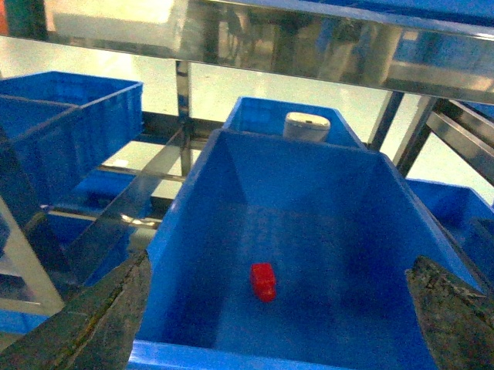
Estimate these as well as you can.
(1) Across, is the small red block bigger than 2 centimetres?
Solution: yes
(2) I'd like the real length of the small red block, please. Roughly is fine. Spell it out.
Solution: six centimetres
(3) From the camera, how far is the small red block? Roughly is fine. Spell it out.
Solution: forty-eight centimetres
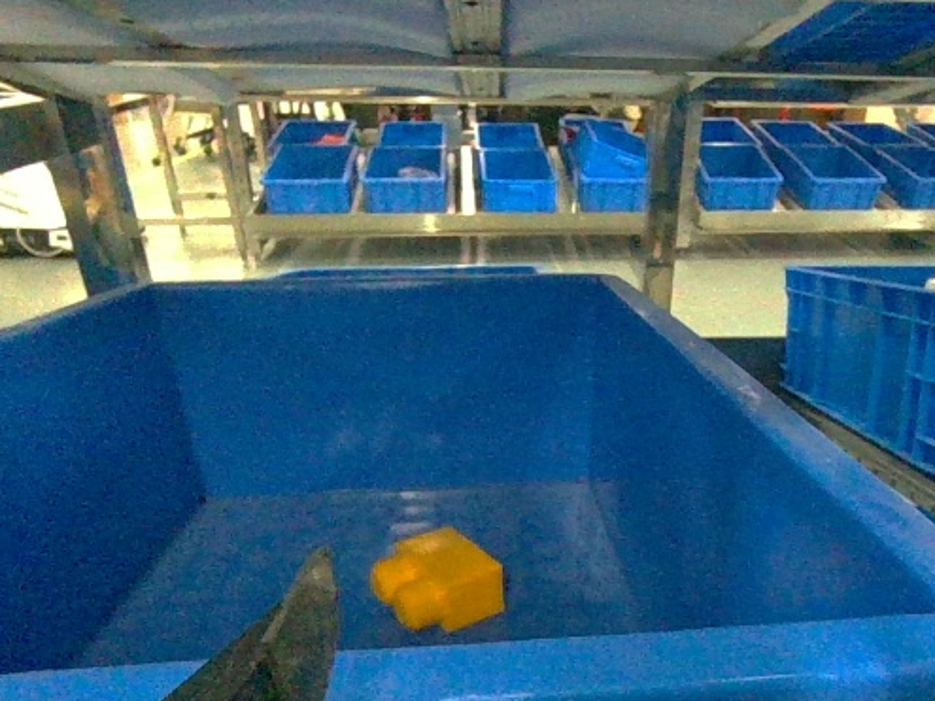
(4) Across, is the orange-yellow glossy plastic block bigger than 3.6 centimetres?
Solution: yes
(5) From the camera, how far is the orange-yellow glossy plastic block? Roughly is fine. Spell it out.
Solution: forty-two centimetres
